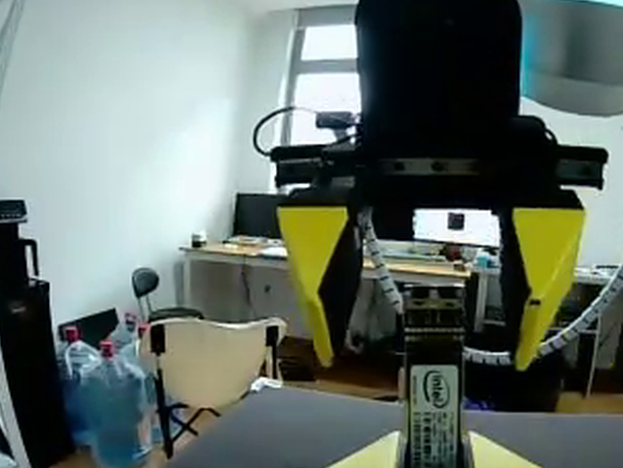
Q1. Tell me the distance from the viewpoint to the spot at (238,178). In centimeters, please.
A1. 341.7 centimeters.

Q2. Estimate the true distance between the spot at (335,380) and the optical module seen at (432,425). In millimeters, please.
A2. 2704 millimeters.

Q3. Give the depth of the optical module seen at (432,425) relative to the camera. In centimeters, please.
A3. 8.9 centimeters.

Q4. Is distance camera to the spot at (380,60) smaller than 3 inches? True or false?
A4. False.

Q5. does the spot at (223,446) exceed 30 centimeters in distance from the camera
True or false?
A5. True.

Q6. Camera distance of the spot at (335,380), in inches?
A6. 104.1 inches.

